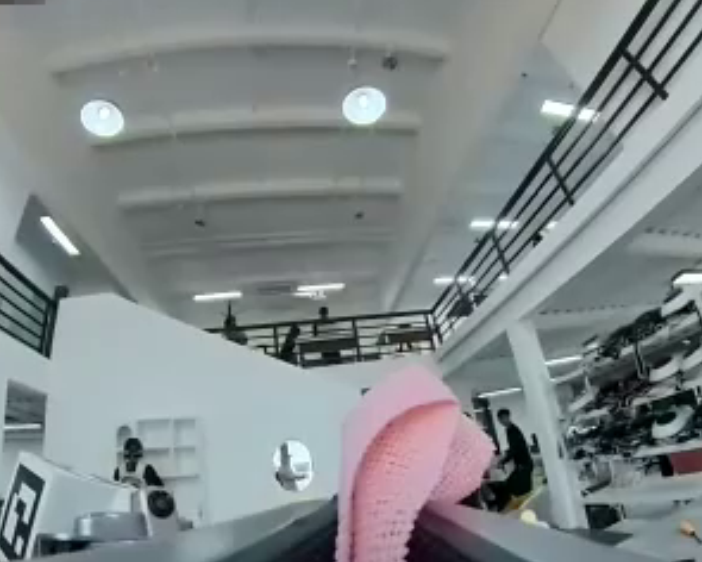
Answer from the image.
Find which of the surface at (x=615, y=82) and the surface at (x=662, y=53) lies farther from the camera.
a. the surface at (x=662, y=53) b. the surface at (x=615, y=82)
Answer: b
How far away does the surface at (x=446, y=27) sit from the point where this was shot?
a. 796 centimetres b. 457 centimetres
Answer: b
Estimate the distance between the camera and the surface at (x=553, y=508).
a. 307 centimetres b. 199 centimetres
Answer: a
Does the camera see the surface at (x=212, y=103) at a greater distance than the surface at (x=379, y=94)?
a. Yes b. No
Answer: a
